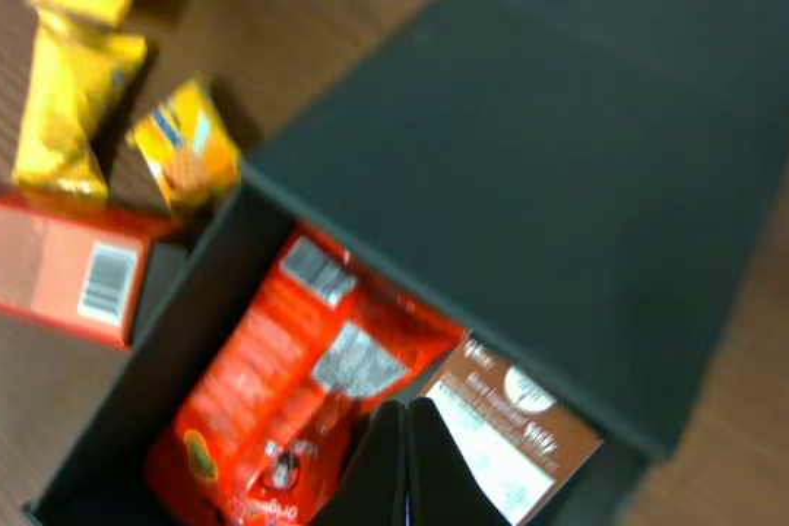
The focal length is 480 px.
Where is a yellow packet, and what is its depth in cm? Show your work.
Position in the image: (88, 59)
Edges: (63, 191), (92, 30)
Span in the image = sqrt((92 - 63)**2 + (191 - 30)**2) = 164 px
Physical span ~ 10.5 cm
Distance from the camera = focal length * physical span / span in the image = 480 * 10.5 / 164 = 30.7 cm
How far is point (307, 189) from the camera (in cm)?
20.1
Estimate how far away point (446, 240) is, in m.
0.194
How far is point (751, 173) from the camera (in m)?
0.221
